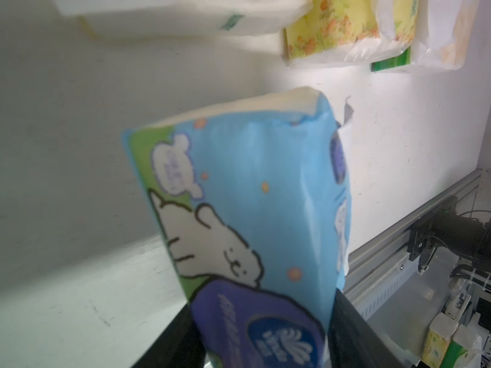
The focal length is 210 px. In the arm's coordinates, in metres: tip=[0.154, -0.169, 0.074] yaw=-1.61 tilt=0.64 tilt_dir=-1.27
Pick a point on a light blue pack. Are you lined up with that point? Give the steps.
Light blue pack: pixel (252, 144)
Spot straight below the gripper: (216, 235)
Gap right in the image ~ -0.018 m (measured in the arm's xy plane; from this camera angle, the point appears right of the landing spot)
Gap up in the image ~ 0.068 m
Image right, in the arm's axes = (cos(yaw), sin(yaw)) = (cos(-1.61), sin(-1.61)) = (-0.039, -0.999)
Image up, in the arm's axes = (-sin(yaw), cos(yaw)) = (0.999, -0.039)
Move = gap right * image right + gap up * image up = -0.018 * (-0.039, -0.999) + 0.068 * (0.999, -0.039) = (0.069, 0.015) m
New position = tip + move = (0.154, -0.169) + (0.069, 0.015) = (0.223, -0.154) m
Distance to move = sqrt(0.069**2 + 0.015**2) = 0.071 m
Lined up (within 0.02 m)? 0.071 >= 0.02, so no
